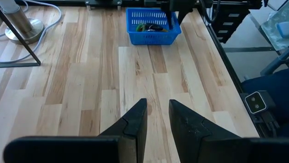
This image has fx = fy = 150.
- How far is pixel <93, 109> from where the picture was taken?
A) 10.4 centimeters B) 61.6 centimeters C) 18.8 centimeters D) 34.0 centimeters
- D)
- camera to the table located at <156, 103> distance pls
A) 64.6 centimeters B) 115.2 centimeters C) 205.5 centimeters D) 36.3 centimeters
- D)
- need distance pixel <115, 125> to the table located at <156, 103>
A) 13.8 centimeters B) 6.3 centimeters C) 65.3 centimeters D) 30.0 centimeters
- D)
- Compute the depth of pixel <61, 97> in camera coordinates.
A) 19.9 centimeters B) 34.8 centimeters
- B)
